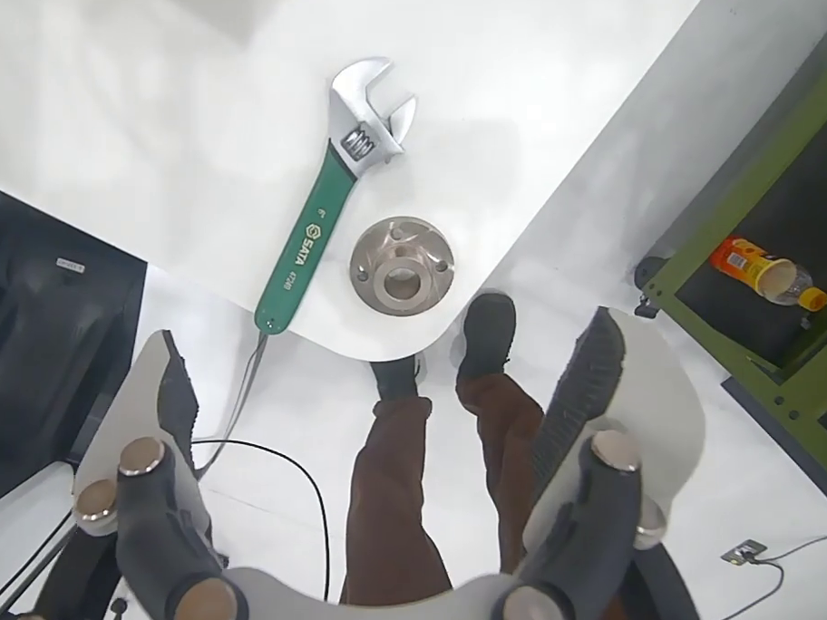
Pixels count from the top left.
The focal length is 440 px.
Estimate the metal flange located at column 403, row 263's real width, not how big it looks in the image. approximately 5.5cm
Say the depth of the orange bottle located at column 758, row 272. approximately 64.9cm
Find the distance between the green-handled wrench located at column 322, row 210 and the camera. approximately 22.0cm
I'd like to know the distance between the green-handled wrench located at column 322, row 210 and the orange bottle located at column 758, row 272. approximately 75.5cm
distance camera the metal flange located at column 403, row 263 approximately 22.7cm
